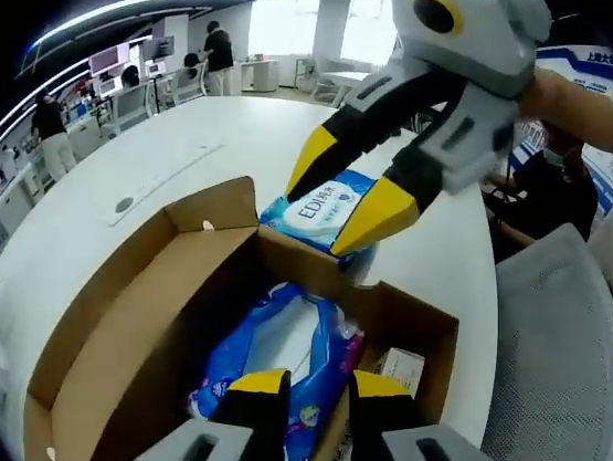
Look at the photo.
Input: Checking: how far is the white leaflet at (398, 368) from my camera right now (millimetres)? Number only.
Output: 118
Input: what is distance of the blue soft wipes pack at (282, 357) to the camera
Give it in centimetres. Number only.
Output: 13.3
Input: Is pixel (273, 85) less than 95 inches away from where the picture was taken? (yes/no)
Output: no
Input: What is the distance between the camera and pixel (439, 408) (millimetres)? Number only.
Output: 82
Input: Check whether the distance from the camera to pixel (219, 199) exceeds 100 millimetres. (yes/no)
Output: yes
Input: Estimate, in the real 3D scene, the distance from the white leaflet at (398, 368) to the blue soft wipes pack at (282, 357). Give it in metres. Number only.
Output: 0.075
